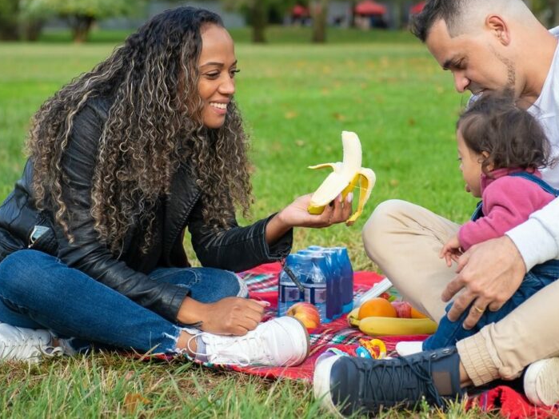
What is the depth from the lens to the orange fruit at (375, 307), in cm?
409.8
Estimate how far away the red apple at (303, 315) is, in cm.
400.8
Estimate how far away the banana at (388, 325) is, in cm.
395.5
